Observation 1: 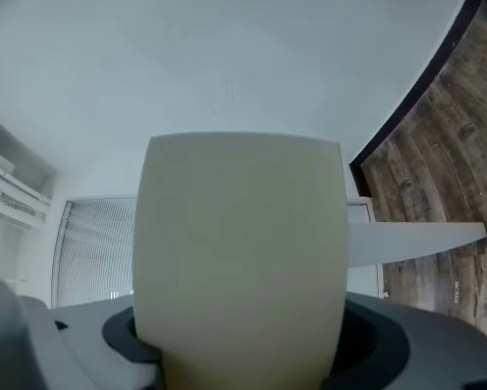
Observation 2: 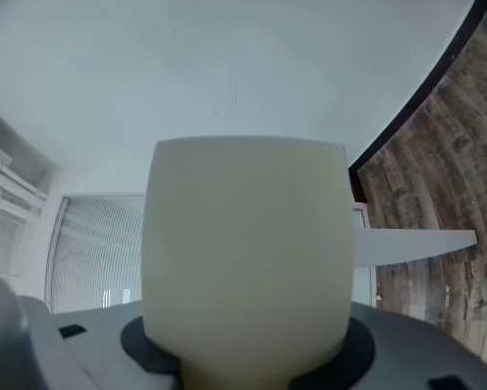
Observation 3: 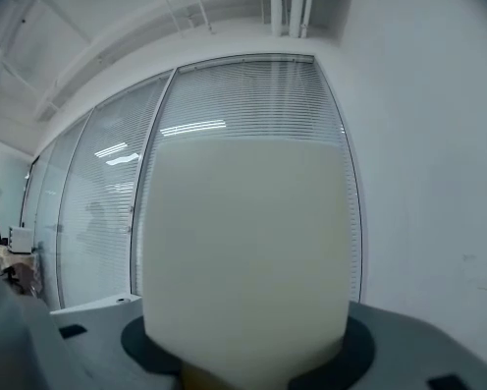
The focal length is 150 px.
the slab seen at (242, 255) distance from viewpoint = 5.4 cm
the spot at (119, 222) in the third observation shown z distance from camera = 69.7 cm
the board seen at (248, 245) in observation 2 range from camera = 5.3 cm
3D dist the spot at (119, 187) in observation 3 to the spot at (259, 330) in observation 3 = 106.1 cm
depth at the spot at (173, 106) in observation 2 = 61.0 cm
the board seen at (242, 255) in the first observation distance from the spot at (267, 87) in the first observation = 70.8 cm
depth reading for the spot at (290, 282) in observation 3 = 5.2 cm
